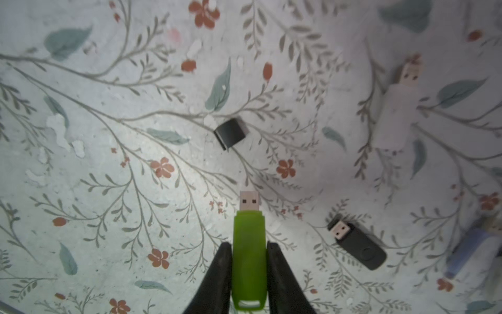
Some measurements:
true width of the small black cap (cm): 1.7
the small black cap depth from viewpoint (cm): 11.3
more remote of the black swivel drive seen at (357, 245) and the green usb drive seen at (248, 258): black swivel drive
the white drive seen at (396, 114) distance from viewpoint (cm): 11.1
